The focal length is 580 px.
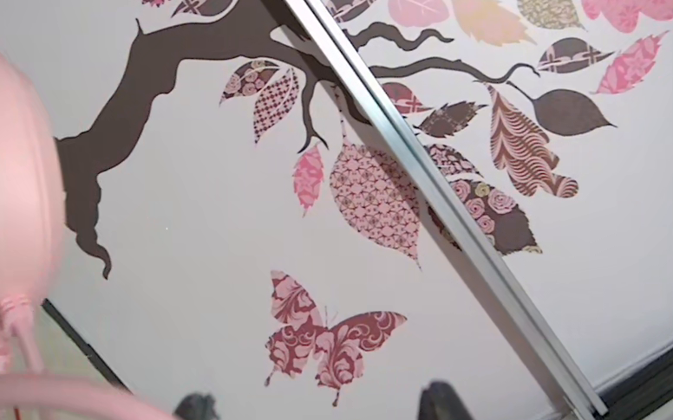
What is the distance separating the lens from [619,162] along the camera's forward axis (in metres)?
0.69

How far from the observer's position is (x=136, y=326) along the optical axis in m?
0.73

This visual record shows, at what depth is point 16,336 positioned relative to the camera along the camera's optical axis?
20.3cm

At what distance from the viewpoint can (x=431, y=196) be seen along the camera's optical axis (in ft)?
2.15

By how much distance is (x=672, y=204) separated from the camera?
71.7 centimetres

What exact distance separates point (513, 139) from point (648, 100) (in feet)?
0.52

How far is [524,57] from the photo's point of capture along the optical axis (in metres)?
0.64

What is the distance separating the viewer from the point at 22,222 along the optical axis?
0.20 meters

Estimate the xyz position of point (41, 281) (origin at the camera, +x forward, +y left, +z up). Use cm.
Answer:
(20.9, 10.4, -2.2)

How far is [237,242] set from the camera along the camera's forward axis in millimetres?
710

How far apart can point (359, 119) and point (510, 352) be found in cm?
34.5

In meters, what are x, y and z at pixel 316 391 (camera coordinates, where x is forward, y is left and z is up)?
(0.795, 0.028, -0.205)

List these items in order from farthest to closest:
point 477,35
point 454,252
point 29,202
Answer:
point 454,252 → point 477,35 → point 29,202

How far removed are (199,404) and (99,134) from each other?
59.6 cm

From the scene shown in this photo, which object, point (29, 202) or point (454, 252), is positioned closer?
point (29, 202)

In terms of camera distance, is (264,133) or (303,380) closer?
(264,133)

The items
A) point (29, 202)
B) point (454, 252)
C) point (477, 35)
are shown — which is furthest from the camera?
point (454, 252)

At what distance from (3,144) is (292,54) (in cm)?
46.3

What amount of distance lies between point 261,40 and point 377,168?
0.19 meters

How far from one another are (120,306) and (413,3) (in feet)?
1.56

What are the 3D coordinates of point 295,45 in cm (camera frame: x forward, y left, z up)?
(62.6, 4.7, 17.3)

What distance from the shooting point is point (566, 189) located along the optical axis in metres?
0.70

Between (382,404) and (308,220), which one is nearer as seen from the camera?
(308,220)
